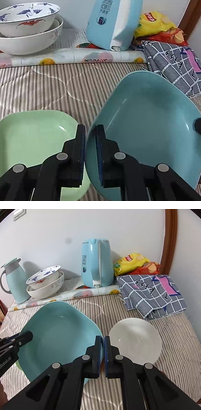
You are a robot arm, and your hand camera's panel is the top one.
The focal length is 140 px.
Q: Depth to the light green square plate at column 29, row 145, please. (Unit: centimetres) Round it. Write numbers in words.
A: nineteen centimetres
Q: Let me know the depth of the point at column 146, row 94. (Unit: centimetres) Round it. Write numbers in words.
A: sixteen centimetres
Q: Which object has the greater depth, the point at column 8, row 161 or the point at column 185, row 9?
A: the point at column 185, row 9
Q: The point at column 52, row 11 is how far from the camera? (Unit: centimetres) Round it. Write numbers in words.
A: thirty-one centimetres
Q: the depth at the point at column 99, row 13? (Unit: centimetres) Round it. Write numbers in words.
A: thirty-two centimetres
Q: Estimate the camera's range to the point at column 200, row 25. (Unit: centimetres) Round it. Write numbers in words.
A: forty-eight centimetres
